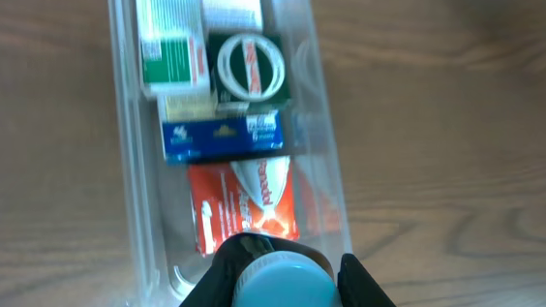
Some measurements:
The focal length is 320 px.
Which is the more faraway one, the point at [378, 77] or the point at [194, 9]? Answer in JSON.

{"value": "point at [378, 77]"}

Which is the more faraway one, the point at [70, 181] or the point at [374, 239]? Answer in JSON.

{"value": "point at [374, 239]"}

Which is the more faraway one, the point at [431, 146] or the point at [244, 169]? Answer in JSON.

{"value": "point at [431, 146]"}

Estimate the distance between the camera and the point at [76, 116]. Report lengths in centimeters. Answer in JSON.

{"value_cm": 26.8}

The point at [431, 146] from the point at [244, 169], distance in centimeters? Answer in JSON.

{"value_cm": 23.0}

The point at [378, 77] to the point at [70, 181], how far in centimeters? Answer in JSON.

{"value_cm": 32.1}

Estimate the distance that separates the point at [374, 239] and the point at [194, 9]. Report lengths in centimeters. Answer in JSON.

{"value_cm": 27.2}

